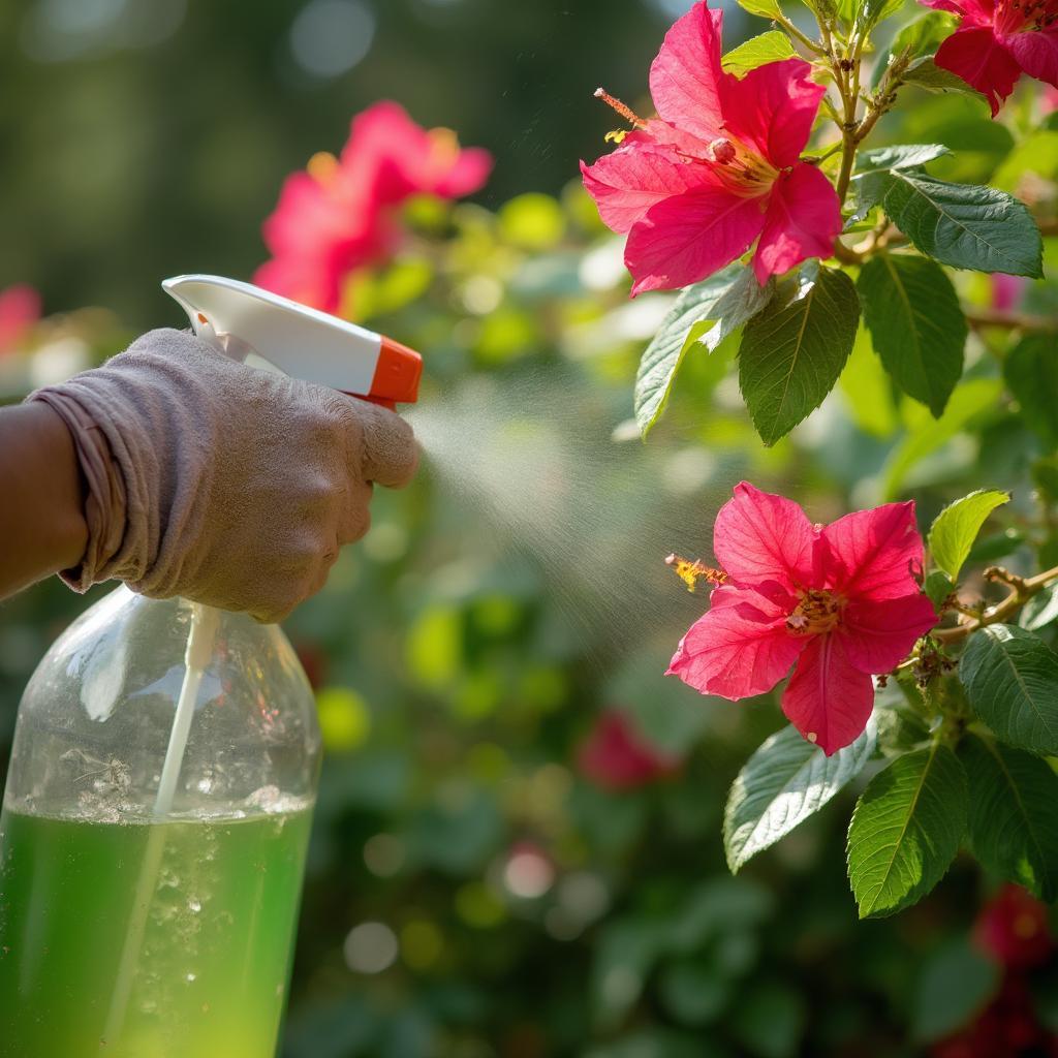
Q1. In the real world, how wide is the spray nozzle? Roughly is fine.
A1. About 1 inch

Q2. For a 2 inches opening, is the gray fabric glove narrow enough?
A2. No

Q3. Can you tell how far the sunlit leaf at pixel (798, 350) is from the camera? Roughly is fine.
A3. About 29 inches

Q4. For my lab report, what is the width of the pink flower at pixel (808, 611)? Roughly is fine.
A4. About 4 inches

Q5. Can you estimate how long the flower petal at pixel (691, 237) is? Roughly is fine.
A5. About 2 inches

